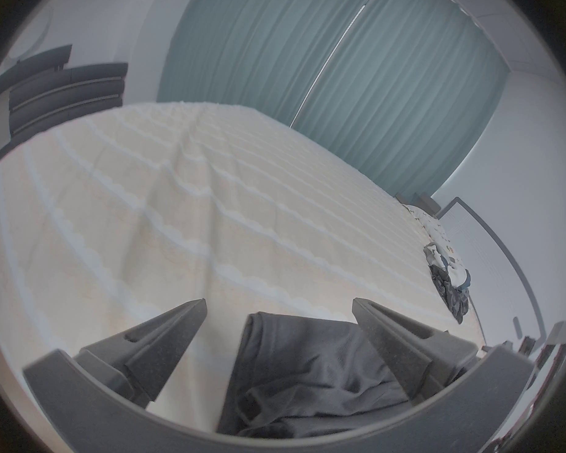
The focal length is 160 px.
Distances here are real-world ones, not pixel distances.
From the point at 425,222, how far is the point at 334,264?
4.230 feet

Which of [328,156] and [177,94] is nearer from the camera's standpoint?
[328,156]

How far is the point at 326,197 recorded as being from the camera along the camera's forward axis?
0.410 m

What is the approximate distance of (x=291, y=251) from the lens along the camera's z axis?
0.215 metres

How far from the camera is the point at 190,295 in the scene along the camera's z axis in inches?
4.65

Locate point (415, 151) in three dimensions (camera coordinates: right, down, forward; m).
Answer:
(1.339, -0.748, 1.224)

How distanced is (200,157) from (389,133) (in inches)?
65.89

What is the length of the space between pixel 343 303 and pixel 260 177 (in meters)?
0.268

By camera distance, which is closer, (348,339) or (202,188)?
(348,339)

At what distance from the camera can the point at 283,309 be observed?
15.2 cm

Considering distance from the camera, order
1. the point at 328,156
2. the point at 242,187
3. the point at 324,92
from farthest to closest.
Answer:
the point at 324,92 → the point at 328,156 → the point at 242,187

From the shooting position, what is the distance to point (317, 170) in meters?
0.551

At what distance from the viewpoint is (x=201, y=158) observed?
10.04 inches

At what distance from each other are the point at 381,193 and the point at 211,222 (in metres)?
1.130

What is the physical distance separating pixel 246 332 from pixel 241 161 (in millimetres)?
316

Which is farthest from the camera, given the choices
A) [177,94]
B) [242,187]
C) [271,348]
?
[177,94]

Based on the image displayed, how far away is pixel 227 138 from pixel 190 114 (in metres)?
0.205

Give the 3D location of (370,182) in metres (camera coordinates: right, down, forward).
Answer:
(0.665, -0.333, 1.097)

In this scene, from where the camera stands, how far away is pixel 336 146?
139.4cm

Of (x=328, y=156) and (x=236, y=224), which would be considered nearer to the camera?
(x=236, y=224)

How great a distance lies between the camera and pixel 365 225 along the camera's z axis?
0.418 metres

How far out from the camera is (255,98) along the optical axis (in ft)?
4.049

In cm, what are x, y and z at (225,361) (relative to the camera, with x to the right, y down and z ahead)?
(-4.4, 10.5, 9.7)
